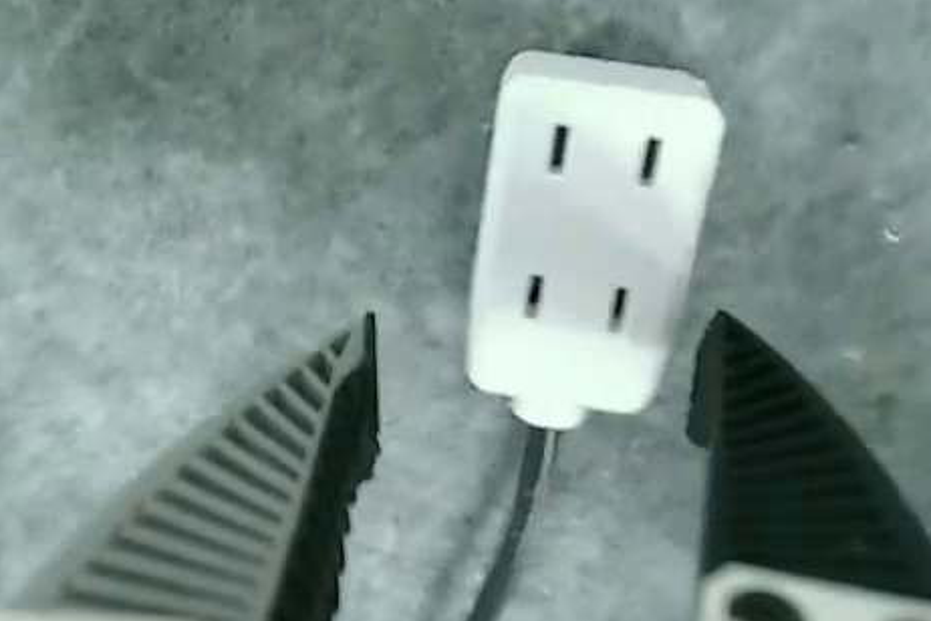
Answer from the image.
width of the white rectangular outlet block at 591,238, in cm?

approx. 2.9 centimeters

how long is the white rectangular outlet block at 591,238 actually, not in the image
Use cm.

approx. 5.4 centimeters

